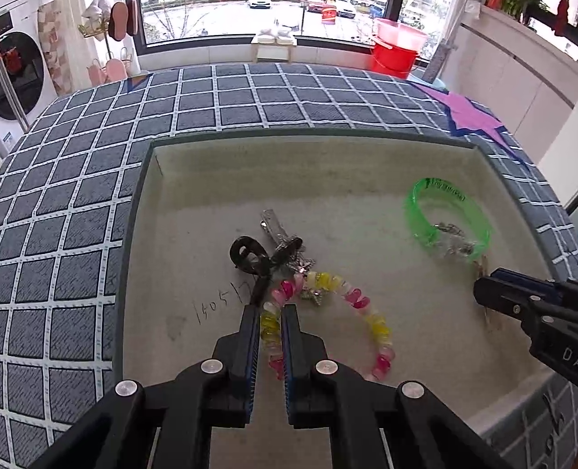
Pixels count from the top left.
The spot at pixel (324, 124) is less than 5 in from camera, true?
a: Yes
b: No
b: No
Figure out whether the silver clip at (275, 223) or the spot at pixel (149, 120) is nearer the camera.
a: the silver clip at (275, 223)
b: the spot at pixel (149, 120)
a: the silver clip at (275, 223)
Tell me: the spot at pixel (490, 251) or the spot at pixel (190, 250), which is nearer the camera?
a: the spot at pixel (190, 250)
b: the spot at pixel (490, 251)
a: the spot at pixel (190, 250)
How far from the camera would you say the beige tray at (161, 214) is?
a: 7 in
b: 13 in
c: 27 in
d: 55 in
a: 7 in
